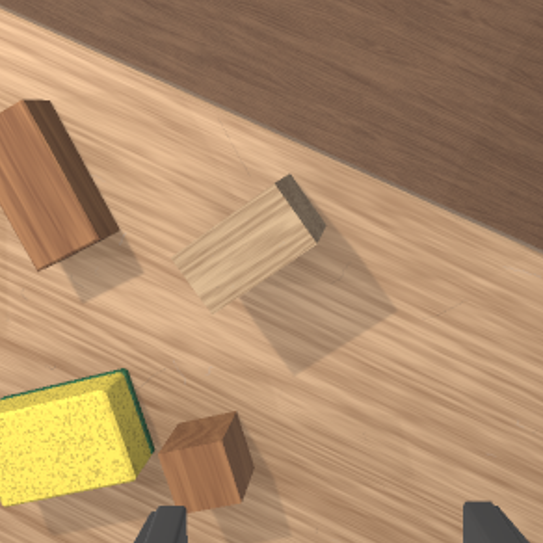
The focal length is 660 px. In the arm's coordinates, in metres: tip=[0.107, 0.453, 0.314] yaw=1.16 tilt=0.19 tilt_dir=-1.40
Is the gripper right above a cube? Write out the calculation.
Cube: pixel (207, 462)
Going straight down, the gripper lands at: (360, 276)
Offset right in the image ≈ -0.081 m
Offset up in the image ≈ -0.099 m
Image right, in the arm's axes = (cos(yaw), sin(yaw)) = (cos(1.16), sin(1.16)) = (0.399, 0.917)
Image up, in the arm's axes = (-sin(yaw), cos(yaw)) = (-0.917, 0.399)
Move = offset right · image right + offset up · image up = -0.081 · (0.399, 0.917) + (-0.099) · (-0.917, 0.399) = (0.058, -0.114) m
Goal = tip + move = (0.107, 0.453) + (0.058, -0.114) = (0.165, 0.339) m
Distance to move = √(0.058² + (-0.114)²) = 0.128 m
Lined up (within 0.02 m)? 0.128 ≥ 0.02, so no
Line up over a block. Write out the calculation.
Block: pixel (250, 244)
Going straight down, the gripper lands at: (360, 276)
Offset right in the image ≈ -0.052 m
Offset up in the image ≈ 0.029 m
Image right, in the arm's axes = (cos(yaw), sin(yaw)) = (cos(1.16), sin(1.16)) = (0.399, 0.917)
Image up, in the arm's axes = (-sin(yaw), cos(yaw)) = (-0.917, 0.399)
Move = offset right · image right + offset up · image up = -0.052 · (0.399, 0.917) + 0.029 · (-0.917, 0.399) = (-0.047, -0.036) m
Goal = tip + move = (0.107, 0.453) + (-0.047, -0.036) = (0.060, 0.417) m
Distance to move = √((-0.047)² + (-0.036)²) = 0.059 m
Lined up already (within 0.02 m)? 0.059 ≥ 0.02, so no
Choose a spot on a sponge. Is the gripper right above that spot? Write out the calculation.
Sponge: pixel (64, 437)
Going straight down, the gripper lands at: (360, 276)
Offset right in the image ≈ -0.166 m
Offset up in the image ≈ -0.091 m
Image right, in the arm's axes = (cos(yaw), sin(yaw)) = (cos(1.16), sin(1.16)) = (0.399, 0.917)
Image up, in the arm's axes = (-sin(yaw), cos(yaw)) = (-0.917, 0.399)
Move = offset right · image right + offset up · image up = -0.166 · (0.399, 0.917) + (-0.091) · (-0.917, 0.399) = (0.017, -0.189) m
Goal = tip + move = (0.107, 0.453) + (0.017, -0.189) = (0.124, 0.264) m
Distance to move = √(0.017² + (-0.189)²) = 0.190 m
Lined up (within 0.02 m)? 0.190 ≥ 0.02, so no
